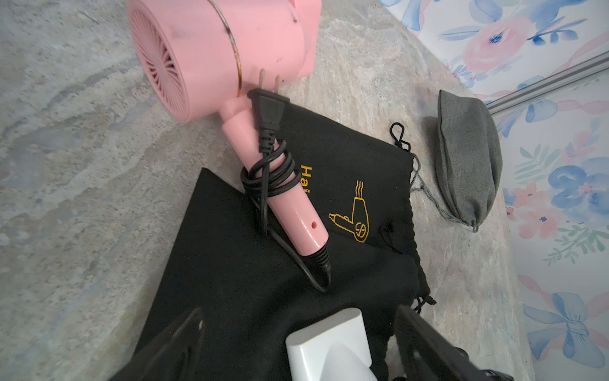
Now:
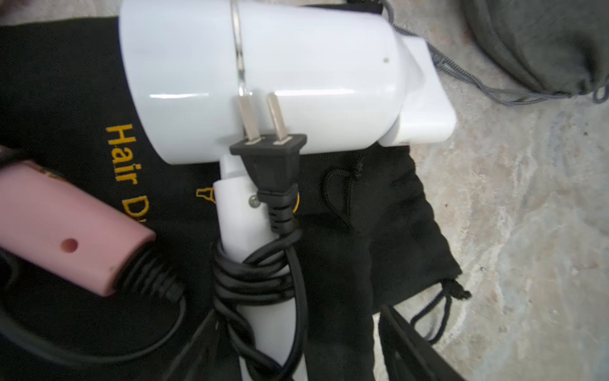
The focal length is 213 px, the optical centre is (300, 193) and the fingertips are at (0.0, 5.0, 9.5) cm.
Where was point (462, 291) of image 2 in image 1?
[432, 300]
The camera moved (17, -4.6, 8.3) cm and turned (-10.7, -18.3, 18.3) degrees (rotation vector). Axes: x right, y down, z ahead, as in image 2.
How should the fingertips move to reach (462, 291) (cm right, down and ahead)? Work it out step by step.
Match in image 1: (432, 300)
Lens distortion: small
Without the rotation = (432, 300) rotated by (10.7, 18.3, -18.3) degrees = (571, 211)
Shift in x = 571 - 462 = 109 px
Pixels from centre = 571 - 300 = 271 px
Depth = (focal length * move right - pixels from centre * move ahead) / shift = (213 * 17 - 271 * 8.3) / 109 = (3621 - 2249.3) / 109 = 1371.7 / 109 = 12.6 cm
Right of the camera ≈ 9.6 cm
Down from the camera ≈ 5.4 cm
From the fingertips = (right, down, depth) - fingertips = (9.6, 5.4, 12.6) - (0.0, 5.0, 9.5) = (9.6, 0.4, 3.1) cm
Between the fingers? no
